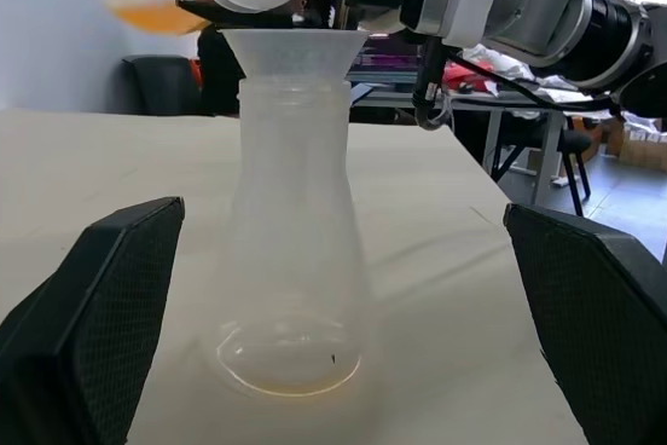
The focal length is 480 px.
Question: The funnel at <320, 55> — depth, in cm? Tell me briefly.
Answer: From where the picture was taken, the funnel at <320, 55> is about 16.0 centimeters away.

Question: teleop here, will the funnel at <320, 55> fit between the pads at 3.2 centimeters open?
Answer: Yes

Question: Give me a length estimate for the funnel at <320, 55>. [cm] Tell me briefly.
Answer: The longest measurement of the funnel at <320, 55> is around 4.2 centimeters.

